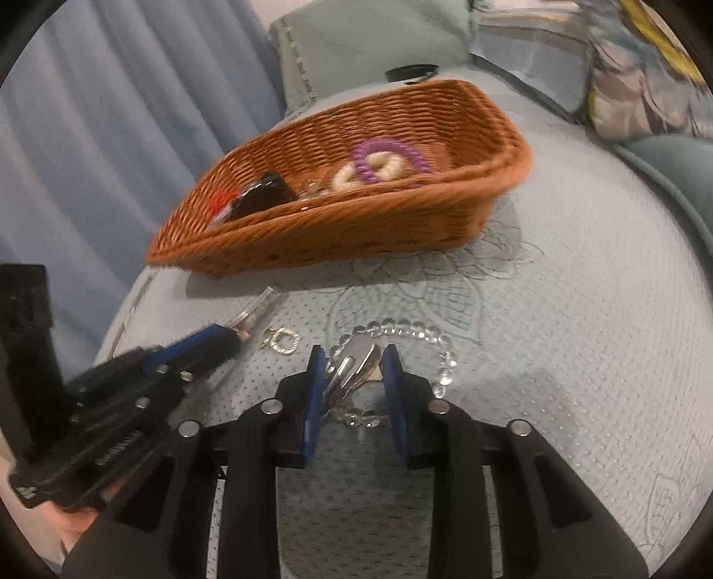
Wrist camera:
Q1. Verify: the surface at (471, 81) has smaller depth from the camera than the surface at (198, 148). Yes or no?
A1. Yes.

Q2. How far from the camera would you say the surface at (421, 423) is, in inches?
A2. The camera is separated from the surface at (421, 423) by 2.9 inches.

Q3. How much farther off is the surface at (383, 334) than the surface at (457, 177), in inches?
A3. The range offset of the surface at (383, 334) beyond the surface at (457, 177) is 1.7 inches.

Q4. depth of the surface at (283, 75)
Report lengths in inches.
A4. The distance between the camera and the surface at (283, 75) comes out to 32.5 inches.

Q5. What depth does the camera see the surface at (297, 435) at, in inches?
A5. In camera coordinates, the surface at (297, 435) has a depth of 2.8 inches.

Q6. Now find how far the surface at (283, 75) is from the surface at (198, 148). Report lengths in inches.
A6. In the real scene, the surface at (198, 148) and the surface at (283, 75) are separated by 20.8 inches, point to point.

